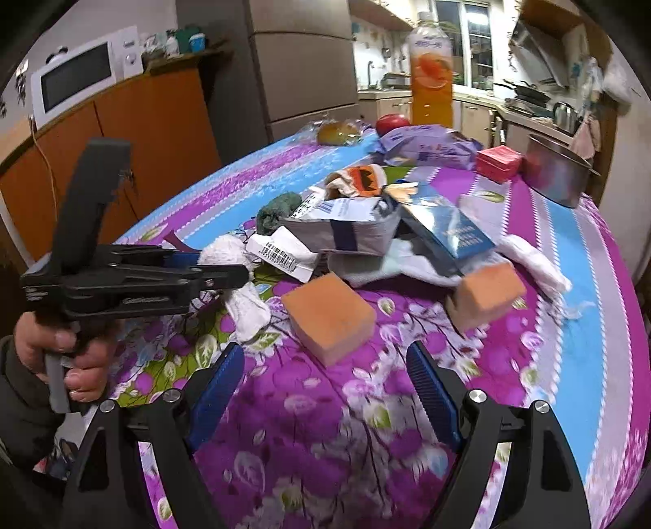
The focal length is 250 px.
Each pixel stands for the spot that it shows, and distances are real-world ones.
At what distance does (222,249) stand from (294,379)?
118 mm

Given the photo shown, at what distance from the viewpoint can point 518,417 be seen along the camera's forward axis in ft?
0.192

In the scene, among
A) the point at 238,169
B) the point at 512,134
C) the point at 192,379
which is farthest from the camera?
the point at 512,134

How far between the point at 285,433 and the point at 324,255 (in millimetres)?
139

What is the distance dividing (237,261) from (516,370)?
0.223 metres

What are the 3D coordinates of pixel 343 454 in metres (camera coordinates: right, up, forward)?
(0.010, -0.096, 0.111)

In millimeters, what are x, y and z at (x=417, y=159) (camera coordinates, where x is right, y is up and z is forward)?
(147, 189, 348)

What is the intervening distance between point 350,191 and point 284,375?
0.175 metres

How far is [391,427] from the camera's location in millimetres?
119

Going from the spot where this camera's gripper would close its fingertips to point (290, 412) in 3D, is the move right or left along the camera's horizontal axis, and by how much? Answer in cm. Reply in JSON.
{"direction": "left", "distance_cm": 2.2}

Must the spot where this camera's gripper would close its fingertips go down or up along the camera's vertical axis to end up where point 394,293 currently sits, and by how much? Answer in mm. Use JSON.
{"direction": "up", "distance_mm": 25}

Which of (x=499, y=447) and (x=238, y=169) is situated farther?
(x=238, y=169)

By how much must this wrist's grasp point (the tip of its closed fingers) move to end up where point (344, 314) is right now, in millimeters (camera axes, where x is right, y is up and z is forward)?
(10, 16, 12)

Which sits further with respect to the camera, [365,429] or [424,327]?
[424,327]

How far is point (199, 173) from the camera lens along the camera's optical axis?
0.827 metres

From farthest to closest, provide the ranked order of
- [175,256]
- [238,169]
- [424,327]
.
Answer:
[238,169]
[175,256]
[424,327]

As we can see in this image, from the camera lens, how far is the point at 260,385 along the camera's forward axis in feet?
0.479

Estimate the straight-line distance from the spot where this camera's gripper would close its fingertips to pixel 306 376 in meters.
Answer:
0.034

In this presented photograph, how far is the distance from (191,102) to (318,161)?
0.689m

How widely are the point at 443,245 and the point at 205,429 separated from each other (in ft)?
0.572

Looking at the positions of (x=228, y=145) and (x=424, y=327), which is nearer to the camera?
(x=424, y=327)

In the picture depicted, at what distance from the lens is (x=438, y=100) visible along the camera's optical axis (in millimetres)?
330

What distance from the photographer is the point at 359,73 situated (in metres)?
1.831

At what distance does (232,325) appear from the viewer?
183mm

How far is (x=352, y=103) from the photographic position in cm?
96.9

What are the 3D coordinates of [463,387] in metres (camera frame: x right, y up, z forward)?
(0.051, -0.040, 0.076)

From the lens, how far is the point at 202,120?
72.9 centimetres
